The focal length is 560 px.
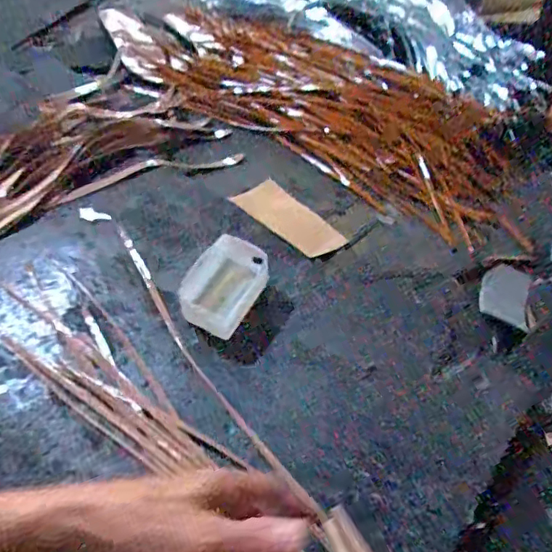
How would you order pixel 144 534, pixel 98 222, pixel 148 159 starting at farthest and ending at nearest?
pixel 148 159
pixel 98 222
pixel 144 534

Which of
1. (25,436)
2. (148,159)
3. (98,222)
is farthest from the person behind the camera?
(148,159)

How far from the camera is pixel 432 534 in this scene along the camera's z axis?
496 mm

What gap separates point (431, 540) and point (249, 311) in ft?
0.941

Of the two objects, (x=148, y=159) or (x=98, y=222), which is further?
(x=148, y=159)

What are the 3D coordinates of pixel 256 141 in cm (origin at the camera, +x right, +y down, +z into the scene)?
(-2.9, -20.5, 85.8)

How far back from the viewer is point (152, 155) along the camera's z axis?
31.50 inches

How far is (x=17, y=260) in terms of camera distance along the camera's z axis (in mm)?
682

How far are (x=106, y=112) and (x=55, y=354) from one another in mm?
402

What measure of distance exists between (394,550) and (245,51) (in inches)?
31.82

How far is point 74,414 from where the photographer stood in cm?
56.4

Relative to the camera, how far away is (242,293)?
63.0 centimetres

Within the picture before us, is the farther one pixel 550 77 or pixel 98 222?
pixel 550 77

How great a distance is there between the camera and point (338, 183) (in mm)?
809

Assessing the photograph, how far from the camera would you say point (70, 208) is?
72.8cm

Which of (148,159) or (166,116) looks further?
(166,116)

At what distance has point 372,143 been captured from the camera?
2.745ft

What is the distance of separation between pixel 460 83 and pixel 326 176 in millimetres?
255

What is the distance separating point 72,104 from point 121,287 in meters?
0.325

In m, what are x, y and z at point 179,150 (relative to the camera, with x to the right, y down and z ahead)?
(-0.142, -0.184, 0.821)

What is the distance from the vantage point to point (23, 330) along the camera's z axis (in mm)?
624

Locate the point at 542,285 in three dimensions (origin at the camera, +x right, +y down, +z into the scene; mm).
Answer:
(337, 11, 709)

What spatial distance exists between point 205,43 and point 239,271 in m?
0.506
